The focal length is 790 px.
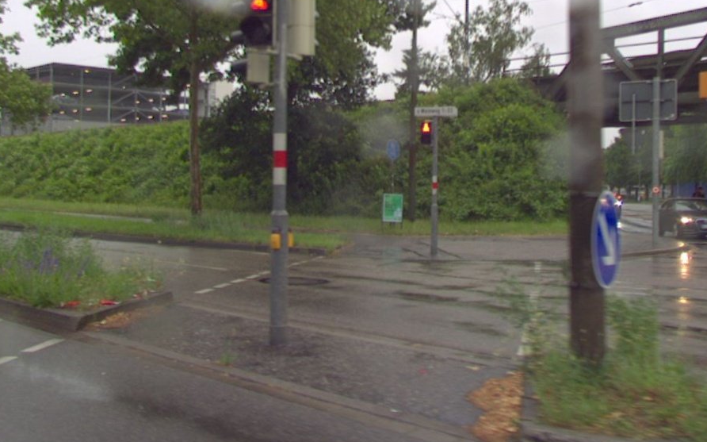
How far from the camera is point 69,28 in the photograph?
82.8 feet

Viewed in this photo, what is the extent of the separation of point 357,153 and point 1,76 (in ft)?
56.8

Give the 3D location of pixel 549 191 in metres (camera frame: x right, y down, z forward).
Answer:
(7.52, -1.10, 30.18)

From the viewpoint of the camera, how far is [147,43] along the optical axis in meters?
31.0

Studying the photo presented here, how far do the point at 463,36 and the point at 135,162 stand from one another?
35.7 metres

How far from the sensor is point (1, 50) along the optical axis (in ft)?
119

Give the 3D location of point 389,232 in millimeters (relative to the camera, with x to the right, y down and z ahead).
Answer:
(1133, 356, 24741)

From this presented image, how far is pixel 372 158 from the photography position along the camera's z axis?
3748 centimetres

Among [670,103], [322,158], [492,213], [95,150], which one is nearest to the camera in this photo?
[670,103]

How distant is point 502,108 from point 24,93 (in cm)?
2172

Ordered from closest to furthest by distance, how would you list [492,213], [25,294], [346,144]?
[25,294]
[492,213]
[346,144]

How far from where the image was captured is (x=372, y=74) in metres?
34.9

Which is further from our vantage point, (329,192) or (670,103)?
(329,192)

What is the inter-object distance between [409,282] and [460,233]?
11.0 meters

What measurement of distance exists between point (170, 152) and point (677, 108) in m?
34.9

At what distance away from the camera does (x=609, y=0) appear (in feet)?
16.4

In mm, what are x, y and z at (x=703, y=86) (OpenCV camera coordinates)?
(14026, -5256, 31273)

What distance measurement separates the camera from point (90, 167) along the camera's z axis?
54215 mm

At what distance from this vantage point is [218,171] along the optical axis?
1748 inches

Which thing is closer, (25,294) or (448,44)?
(25,294)

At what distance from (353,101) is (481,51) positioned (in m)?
39.5

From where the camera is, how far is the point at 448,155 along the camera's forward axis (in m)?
33.2

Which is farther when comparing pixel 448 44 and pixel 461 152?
pixel 448 44
